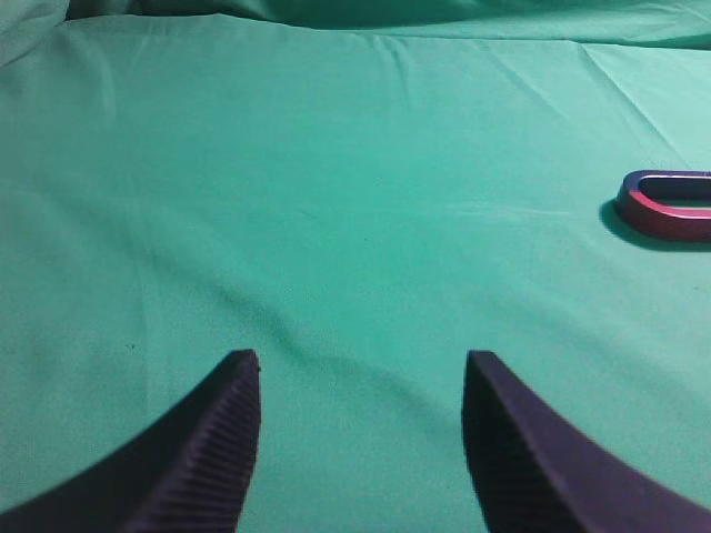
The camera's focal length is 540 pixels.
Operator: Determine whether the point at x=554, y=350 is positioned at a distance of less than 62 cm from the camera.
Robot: yes
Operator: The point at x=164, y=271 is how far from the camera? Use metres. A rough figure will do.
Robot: Somewhere near 0.29 m.
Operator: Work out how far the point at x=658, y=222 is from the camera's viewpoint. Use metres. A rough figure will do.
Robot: Looks like 0.33 m.
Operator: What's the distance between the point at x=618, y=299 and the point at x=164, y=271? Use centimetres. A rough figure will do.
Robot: About 24 cm, straight-line.
